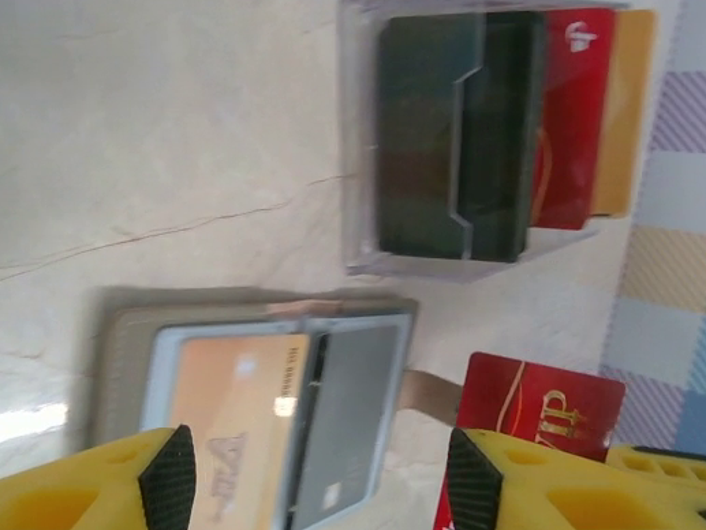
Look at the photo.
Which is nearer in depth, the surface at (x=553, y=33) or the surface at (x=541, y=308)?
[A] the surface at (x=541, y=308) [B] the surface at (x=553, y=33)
[B]
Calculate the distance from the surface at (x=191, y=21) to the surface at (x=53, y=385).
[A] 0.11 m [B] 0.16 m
[A]
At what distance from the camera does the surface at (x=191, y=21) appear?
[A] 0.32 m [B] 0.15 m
[B]
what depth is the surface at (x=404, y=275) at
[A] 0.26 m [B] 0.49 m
[A]
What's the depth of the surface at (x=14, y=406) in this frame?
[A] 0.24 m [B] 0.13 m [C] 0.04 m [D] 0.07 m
[B]
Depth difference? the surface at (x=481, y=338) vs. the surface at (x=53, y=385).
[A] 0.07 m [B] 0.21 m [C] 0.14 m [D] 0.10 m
[B]
